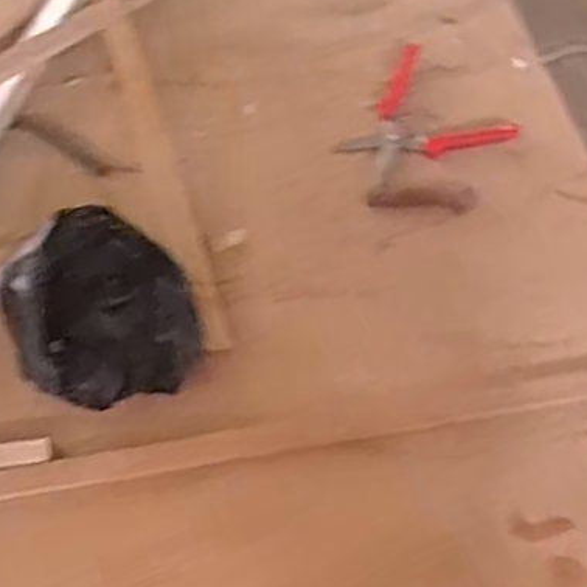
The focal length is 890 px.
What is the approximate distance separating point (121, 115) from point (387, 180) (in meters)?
0.285

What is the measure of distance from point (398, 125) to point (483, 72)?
0.380 ft

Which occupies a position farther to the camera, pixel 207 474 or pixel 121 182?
pixel 121 182

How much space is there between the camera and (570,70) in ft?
6.070

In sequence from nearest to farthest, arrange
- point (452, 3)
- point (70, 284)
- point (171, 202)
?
point (70, 284)
point (171, 202)
point (452, 3)

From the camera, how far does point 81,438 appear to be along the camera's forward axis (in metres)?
0.802

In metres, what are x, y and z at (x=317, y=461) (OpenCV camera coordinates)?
(0.022, 0.154, 0.807)

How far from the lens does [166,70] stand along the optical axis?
3.080ft

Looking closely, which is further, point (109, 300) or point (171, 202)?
point (171, 202)

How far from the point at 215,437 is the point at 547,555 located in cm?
30.9

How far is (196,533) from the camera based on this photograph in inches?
32.03

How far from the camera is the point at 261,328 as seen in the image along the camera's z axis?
80.3 cm

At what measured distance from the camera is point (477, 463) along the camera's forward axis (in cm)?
74.5

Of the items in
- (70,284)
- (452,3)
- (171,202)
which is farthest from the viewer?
(452,3)

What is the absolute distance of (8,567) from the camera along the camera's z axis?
0.768 meters

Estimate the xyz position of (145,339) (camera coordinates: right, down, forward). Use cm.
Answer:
(-12.8, 4.0, 77.6)

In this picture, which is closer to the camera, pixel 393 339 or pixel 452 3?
pixel 393 339

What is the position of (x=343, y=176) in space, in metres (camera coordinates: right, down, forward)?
(0.050, -0.116, 0.878)

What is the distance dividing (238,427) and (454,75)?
0.430 m

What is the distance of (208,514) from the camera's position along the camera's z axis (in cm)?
81.5

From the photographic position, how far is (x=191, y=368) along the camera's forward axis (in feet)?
2.651

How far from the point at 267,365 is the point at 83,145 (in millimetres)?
314

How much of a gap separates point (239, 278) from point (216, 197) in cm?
9.0
